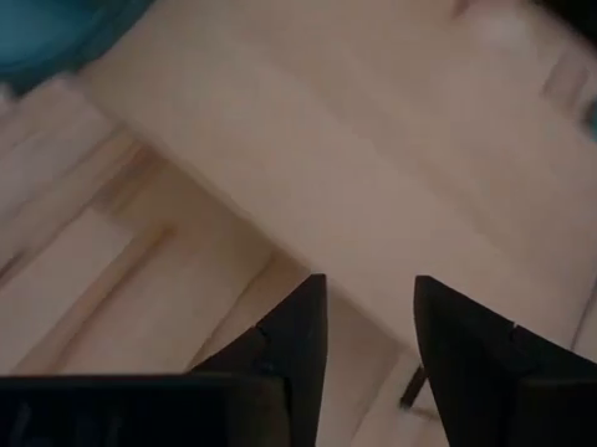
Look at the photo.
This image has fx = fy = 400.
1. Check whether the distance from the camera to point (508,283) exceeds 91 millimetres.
yep
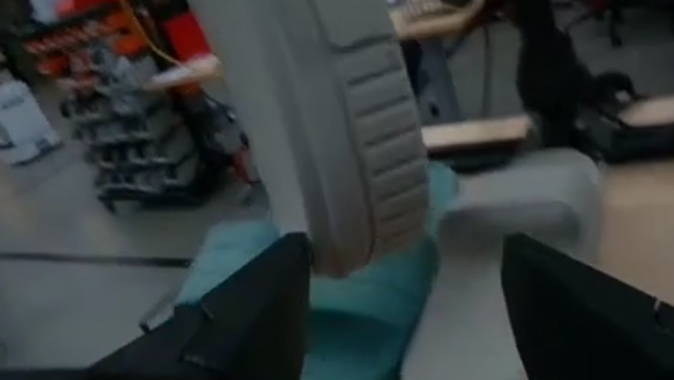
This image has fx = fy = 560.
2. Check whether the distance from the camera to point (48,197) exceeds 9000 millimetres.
nope
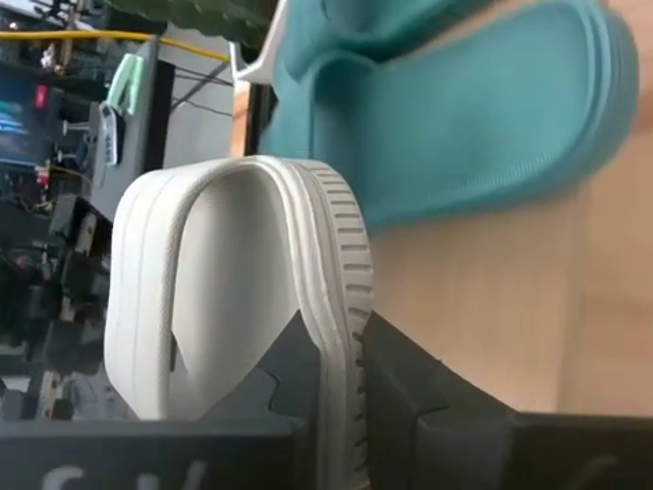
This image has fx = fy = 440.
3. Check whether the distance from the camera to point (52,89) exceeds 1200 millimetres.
nope
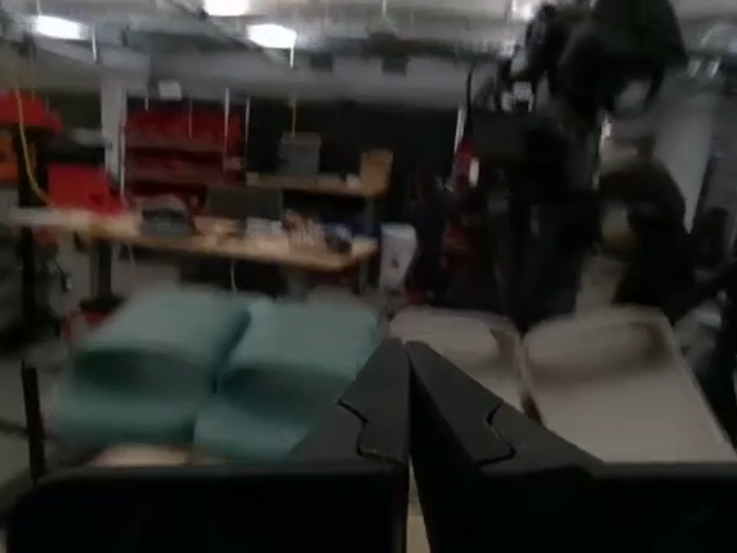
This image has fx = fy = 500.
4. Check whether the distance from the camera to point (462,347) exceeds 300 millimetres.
yep
